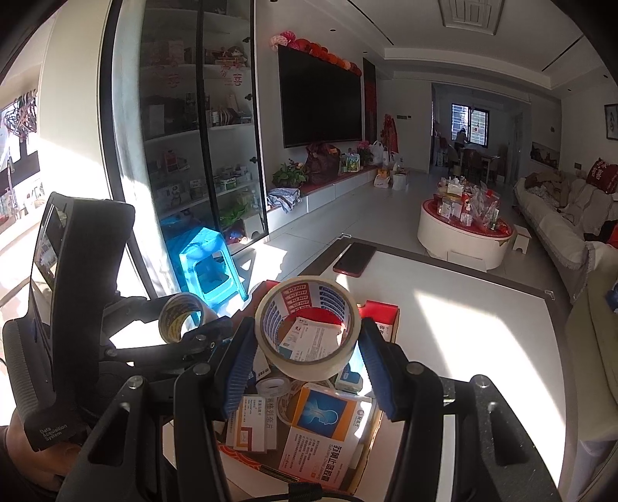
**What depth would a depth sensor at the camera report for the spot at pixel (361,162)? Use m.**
3.27 metres.

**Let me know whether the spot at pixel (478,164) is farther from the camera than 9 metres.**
No.

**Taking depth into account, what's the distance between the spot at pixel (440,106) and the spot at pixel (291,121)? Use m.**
4.53 metres.

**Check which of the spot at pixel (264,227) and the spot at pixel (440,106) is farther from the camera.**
The spot at pixel (440,106).

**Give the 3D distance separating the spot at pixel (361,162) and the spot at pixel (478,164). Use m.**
3.21 metres.

